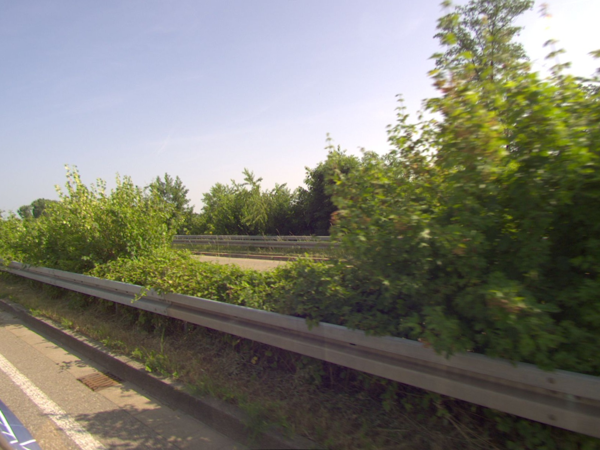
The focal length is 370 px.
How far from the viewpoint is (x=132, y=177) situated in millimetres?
6568

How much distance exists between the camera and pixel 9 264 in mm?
8911

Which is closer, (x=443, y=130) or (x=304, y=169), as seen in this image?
(x=443, y=130)

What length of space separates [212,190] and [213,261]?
29.6 m

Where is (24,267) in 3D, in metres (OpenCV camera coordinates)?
(-5.94, 0.90, 7.99)

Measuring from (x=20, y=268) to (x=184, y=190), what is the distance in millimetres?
29586

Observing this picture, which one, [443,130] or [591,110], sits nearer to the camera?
[591,110]

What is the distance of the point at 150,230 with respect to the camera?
6469 millimetres

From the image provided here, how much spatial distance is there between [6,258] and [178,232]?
7.17 metres

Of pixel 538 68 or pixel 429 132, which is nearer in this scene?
pixel 538 68

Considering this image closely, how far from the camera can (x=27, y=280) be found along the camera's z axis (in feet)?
29.0

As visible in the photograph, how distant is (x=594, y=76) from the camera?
8.21 feet

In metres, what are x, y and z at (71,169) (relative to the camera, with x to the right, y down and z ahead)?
(-3.84, -0.91, 6.21)

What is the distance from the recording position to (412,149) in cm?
342

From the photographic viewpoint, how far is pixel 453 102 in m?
2.35

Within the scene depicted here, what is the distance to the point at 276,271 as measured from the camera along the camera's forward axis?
14.4 m

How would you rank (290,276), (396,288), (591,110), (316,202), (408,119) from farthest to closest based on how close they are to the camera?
(316,202) → (290,276) → (396,288) → (408,119) → (591,110)

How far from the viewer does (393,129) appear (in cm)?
288

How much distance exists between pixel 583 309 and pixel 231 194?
2459 centimetres

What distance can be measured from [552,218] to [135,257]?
1452 cm

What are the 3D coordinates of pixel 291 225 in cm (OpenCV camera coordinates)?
(-55, 5, 2277)

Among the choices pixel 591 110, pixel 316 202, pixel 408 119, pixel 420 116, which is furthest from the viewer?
pixel 316 202

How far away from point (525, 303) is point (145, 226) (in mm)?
5959
